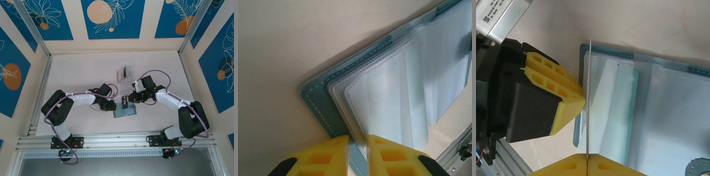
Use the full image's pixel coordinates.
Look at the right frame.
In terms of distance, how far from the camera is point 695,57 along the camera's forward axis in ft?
0.472

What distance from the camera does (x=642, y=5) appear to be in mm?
163

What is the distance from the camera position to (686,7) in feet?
0.468

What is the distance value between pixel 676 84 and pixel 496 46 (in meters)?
0.135

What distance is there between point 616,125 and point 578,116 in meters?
0.054

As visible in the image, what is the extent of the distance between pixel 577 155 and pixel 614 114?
0.102m

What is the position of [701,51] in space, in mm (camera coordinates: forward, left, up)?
(140, -66, 22)

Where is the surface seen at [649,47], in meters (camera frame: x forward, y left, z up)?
(0.165, -0.040, 0.028)

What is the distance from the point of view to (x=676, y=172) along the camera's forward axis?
165mm

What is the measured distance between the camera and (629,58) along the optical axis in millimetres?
175

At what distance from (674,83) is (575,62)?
0.102 meters

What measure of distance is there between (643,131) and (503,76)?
0.353 ft

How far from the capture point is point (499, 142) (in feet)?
1.315

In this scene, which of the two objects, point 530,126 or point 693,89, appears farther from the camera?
point 530,126

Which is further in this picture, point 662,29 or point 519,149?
point 519,149

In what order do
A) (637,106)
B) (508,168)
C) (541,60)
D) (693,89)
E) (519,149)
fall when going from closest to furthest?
(693,89) < (637,106) < (541,60) < (519,149) < (508,168)

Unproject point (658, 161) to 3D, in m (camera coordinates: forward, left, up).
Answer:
(0.174, -0.049, -0.054)

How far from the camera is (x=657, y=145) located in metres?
0.172

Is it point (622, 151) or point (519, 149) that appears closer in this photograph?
point (622, 151)

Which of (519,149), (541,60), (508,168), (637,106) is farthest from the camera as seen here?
(508,168)

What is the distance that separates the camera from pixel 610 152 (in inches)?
7.83

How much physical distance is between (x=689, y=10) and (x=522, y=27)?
0.681 feet

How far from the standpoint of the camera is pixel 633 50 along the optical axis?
0.175 metres
